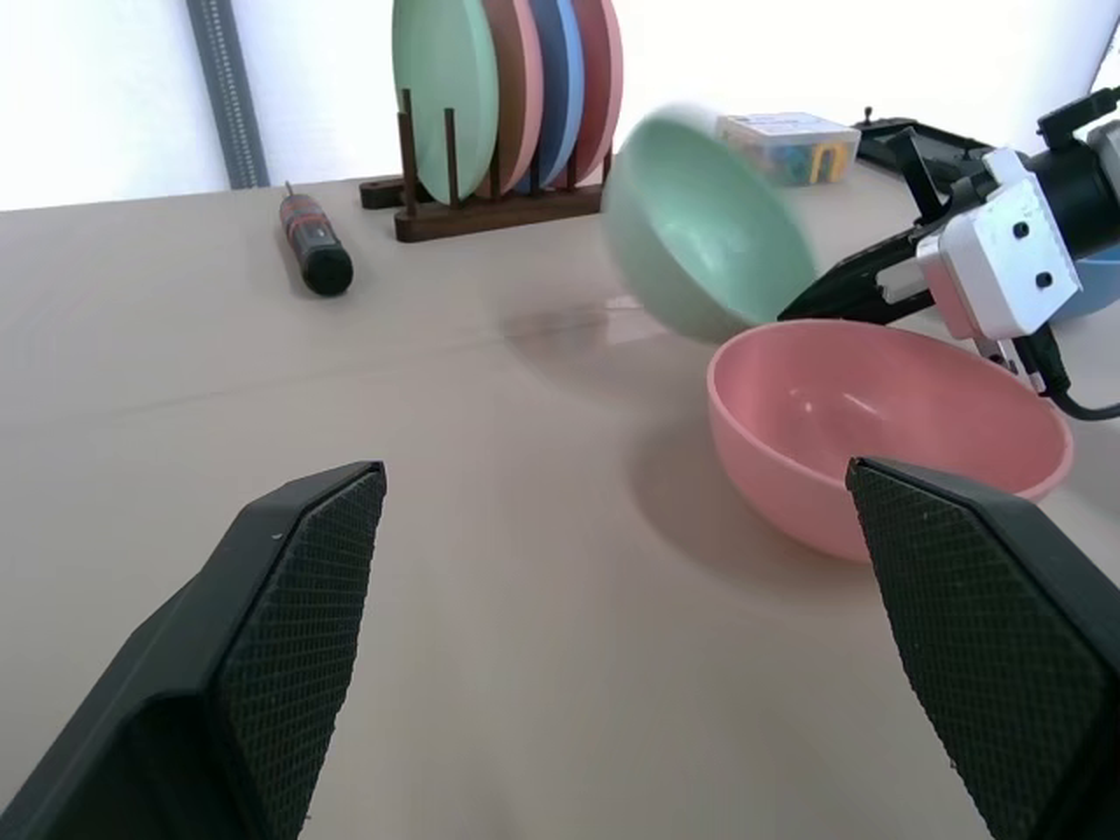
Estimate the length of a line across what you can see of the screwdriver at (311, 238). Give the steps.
True span ≈ 3.0 cm
Edges: (292, 248), (331, 229)
Span in pixels = √((331 - 292)² + (248 - 229)²) = 43 px
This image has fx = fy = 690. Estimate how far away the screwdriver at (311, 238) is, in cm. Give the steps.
Depth = focal length · true span / span in pixels = 690 · 3.0 / 43 = 48.1 cm
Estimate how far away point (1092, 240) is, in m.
0.279
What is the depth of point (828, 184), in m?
0.746
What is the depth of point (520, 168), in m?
0.550
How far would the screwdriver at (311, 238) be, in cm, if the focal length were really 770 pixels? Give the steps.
Depth = focal length · true span / span in pixels = 770 · 3.0 / 43 = 53.7 cm
